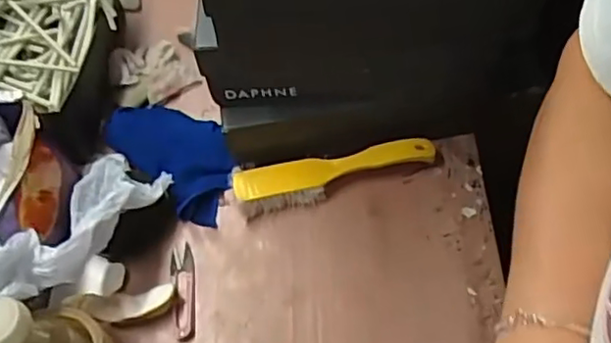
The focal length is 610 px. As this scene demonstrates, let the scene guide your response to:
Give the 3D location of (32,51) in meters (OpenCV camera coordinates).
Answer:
(-0.306, -0.138, 0.742)

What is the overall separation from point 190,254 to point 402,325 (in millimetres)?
236

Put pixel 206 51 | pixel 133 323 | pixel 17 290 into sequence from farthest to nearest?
pixel 133 323, pixel 206 51, pixel 17 290

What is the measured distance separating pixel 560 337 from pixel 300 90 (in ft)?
1.271

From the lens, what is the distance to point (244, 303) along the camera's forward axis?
650mm

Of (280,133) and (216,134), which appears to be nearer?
(280,133)

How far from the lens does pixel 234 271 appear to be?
0.667 meters

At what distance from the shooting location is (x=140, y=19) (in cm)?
86.3

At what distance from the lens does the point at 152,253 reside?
2.227ft

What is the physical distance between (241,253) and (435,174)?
0.769 feet

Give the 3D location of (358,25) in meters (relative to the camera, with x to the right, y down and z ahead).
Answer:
(0.047, -0.130, 0.540)

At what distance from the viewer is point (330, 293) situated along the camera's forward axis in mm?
641

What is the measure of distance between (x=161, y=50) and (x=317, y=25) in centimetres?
32.3

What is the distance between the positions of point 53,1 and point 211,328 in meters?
0.414

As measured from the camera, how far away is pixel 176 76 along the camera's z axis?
2.565 feet

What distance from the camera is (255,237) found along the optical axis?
68.1 centimetres

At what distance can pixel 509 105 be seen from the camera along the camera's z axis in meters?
1.061

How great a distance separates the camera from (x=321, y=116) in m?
0.653

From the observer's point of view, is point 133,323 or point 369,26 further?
point 133,323

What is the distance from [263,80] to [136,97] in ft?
0.750

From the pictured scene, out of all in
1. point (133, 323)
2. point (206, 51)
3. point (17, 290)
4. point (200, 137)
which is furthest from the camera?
point (200, 137)

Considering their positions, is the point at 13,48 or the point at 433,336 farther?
the point at 13,48

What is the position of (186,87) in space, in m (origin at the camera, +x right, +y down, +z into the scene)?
(-0.144, -0.104, 0.780)
